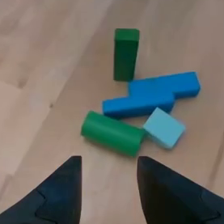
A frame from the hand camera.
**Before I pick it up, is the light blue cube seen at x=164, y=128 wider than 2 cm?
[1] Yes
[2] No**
1

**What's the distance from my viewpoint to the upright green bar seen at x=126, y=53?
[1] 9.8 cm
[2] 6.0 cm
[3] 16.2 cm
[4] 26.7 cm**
4

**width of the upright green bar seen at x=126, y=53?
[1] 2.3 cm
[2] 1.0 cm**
1

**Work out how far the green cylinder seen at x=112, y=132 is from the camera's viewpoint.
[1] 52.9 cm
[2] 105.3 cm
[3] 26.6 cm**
3

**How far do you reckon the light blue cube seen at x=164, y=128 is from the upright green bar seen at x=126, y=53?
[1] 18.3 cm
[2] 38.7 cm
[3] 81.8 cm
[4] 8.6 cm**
4

